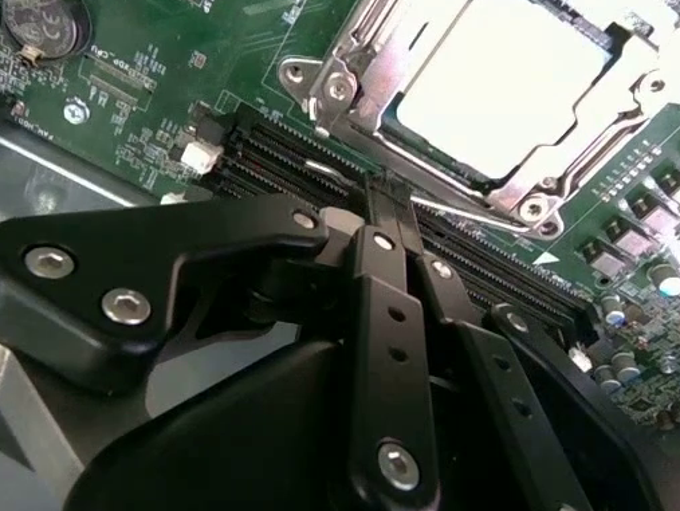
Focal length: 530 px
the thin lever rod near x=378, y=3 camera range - 12.9 centimetres
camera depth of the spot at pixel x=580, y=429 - 9.7 centimetres
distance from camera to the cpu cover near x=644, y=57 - 13.2 centimetres
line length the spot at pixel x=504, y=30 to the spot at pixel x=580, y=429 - 9.3 centimetres
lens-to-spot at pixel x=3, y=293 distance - 6.8 centimetres
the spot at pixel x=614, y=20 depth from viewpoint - 13.0 centimetres
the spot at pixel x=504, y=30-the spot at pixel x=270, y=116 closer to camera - the spot at pixel x=504, y=30
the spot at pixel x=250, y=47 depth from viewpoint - 14.5 centimetres
